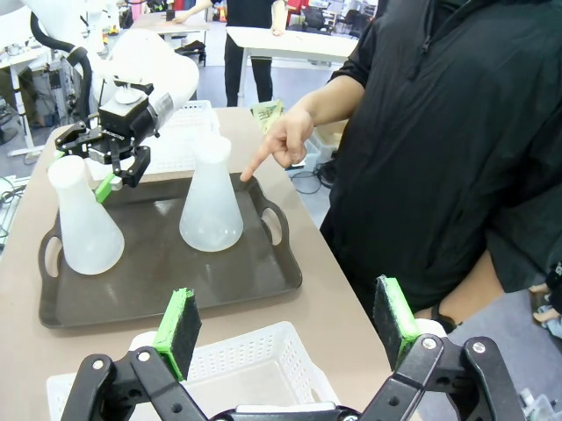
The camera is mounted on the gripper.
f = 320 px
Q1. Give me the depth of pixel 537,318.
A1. 143.1 centimeters

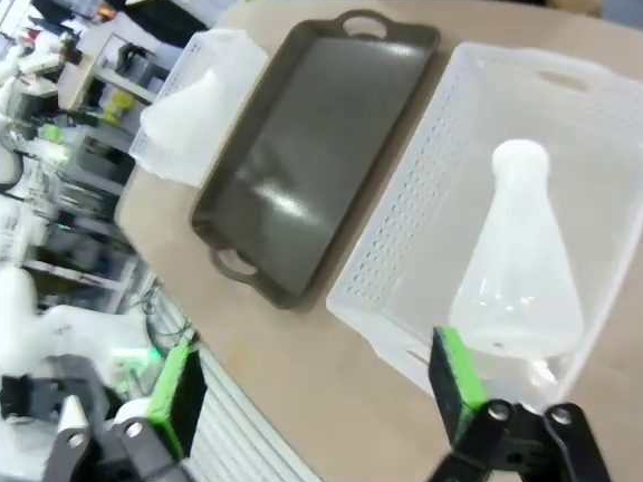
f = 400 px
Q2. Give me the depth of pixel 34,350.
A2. 65.4 centimeters

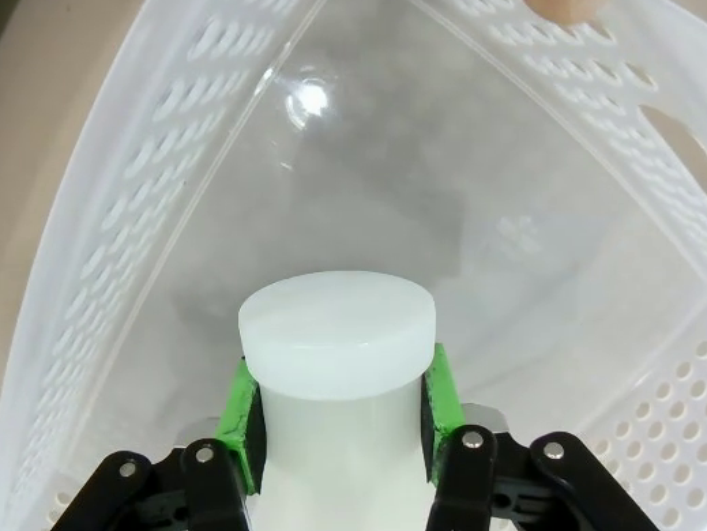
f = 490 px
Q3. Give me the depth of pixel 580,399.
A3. 18.7 centimeters

